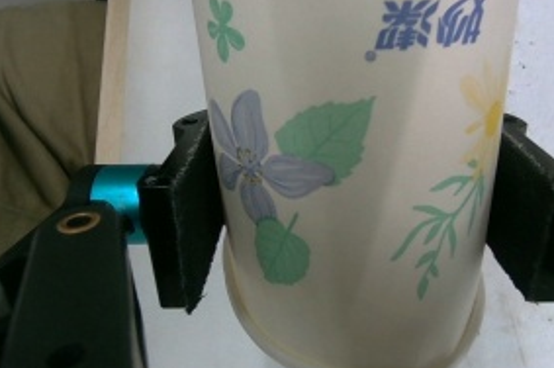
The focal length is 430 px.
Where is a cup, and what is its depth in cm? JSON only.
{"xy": [355, 20], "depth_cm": 6.2}
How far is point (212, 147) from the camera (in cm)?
9.7
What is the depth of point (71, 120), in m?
0.315
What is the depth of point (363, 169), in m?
0.071
